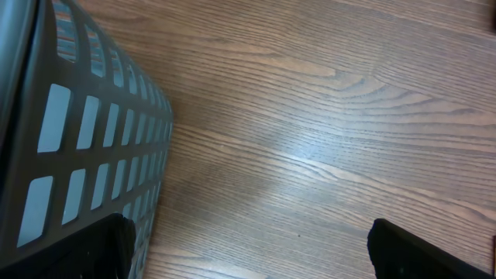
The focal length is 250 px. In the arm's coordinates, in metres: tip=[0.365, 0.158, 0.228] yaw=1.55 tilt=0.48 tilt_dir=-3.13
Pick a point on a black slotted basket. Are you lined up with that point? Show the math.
Black slotted basket: at (87, 111)
Spot straight below the gripper: (251, 171)
Gap right in the image ≈ -0.078 m
Gap up in the image ≈ 0.047 m
Image right, in the arm's axes = (cos(yaw), sin(yaw)) = (cos(1.55), sin(1.55)) = (0.021, 1.000)
Image up, in the arm's axes = (-sin(yaw), cos(yaw)) = (-1.000, 0.021)
Move = gap right × image right + gap up × image up = -0.078 × (0.021, 1.000) + 0.047 × (-1.000, 0.021) = (-0.049, -0.077) m
Goal = tip + move = (0.365, 0.158) + (-0.049, -0.077) = (0.316, 0.081) m
Length of the move = √((-0.049)² + (-0.077)²) = 0.091 m
Lined up (within 0.02 m)? 0.091 ≥ 0.02, so no
